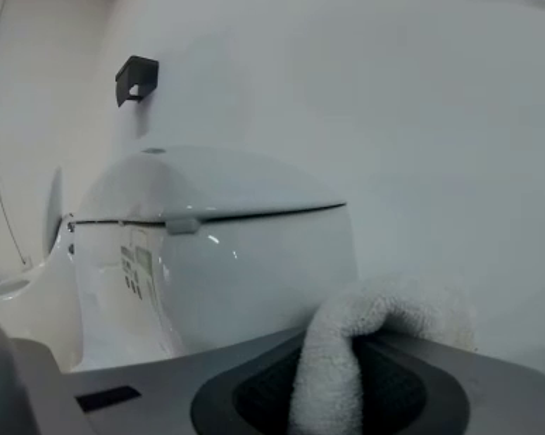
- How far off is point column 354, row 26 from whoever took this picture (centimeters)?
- 29.7 cm
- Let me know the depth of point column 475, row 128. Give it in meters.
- 0.215 m
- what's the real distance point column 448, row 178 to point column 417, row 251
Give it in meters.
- 0.135 m
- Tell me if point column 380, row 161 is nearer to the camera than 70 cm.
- yes
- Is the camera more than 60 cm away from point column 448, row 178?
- no
